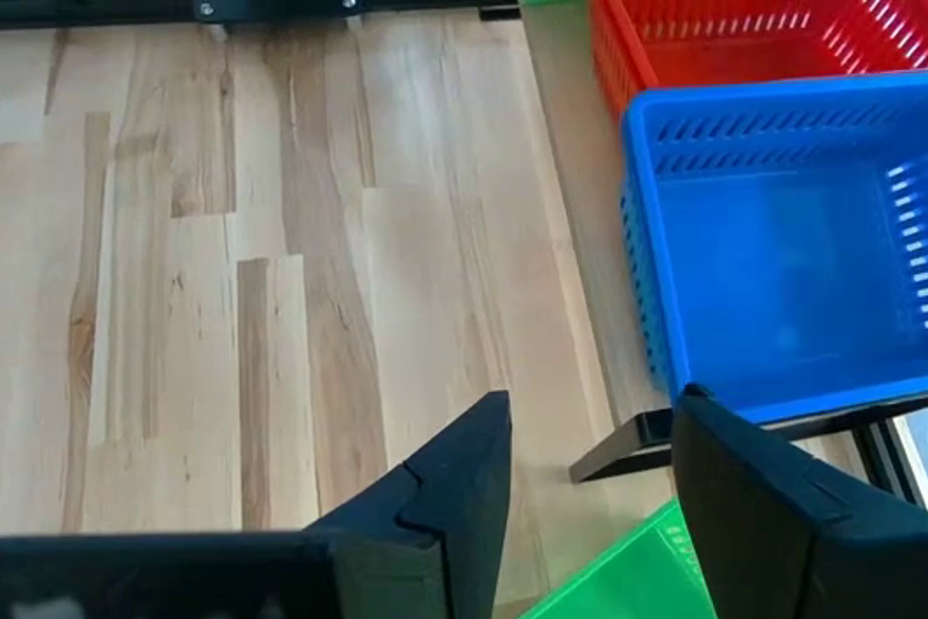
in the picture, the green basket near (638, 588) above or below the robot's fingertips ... below
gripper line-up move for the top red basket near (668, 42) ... right: 6.6 cm and up: 9.2 cm
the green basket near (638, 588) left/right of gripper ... right
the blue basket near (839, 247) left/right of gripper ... right
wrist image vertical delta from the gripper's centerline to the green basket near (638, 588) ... down: 22.8 cm
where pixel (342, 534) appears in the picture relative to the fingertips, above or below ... below
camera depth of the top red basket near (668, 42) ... 35.6 cm
